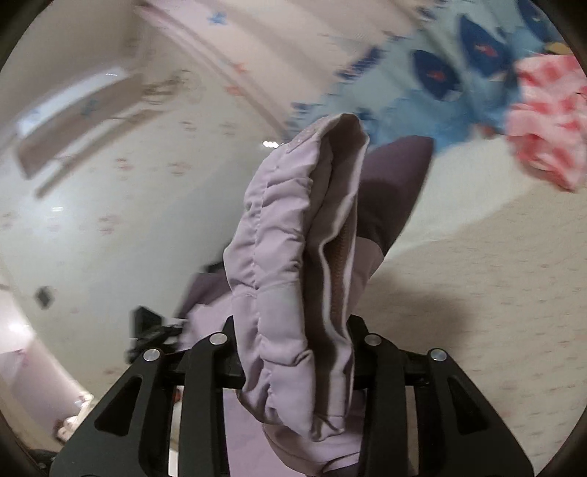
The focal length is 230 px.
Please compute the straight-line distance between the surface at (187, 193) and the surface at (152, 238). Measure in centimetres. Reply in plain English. 33.3 centimeters
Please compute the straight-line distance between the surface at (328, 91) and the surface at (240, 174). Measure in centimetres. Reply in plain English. 80.0 centimeters
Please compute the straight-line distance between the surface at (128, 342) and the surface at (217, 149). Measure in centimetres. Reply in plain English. 125.2 centimeters
